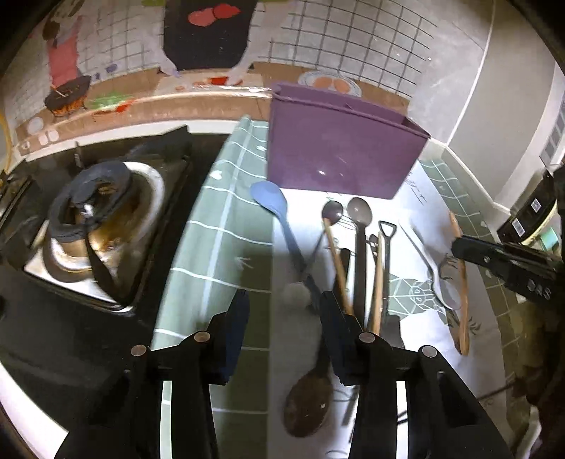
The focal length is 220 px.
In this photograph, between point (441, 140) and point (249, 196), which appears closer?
point (249, 196)

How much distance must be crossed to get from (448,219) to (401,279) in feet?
0.599

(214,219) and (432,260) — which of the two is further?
(432,260)

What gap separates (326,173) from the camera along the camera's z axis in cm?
23.1

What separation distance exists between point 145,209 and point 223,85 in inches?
10.81

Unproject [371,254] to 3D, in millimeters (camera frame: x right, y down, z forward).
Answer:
(89, 16, 207)

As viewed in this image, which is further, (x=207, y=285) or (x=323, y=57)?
(x=323, y=57)

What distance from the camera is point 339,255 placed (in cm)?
20.0

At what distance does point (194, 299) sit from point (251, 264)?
0.057m

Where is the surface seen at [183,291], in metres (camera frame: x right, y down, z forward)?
(-0.071, 0.037, 0.140)

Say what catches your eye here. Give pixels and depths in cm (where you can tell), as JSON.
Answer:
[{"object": "clear plastic spoon", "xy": [445, 286]}, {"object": "blue spoon", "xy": [270, 201], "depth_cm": 20.7}, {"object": "white ball-ended utensil", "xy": [297, 295], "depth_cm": 17.0}, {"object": "gas stove", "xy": [99, 219], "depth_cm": 14.2}, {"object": "green checked mat", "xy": [219, 212], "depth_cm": 19.2}, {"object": "purple divided holder", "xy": [339, 155], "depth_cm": 21.3}]

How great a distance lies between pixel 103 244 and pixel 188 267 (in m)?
0.100

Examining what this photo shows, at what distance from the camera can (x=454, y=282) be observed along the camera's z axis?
200 mm

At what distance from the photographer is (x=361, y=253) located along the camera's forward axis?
0.669ft

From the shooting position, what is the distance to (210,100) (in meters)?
0.321

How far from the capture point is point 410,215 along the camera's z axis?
10.23 inches

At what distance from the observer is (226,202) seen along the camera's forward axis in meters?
0.202

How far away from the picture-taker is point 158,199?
19.6cm
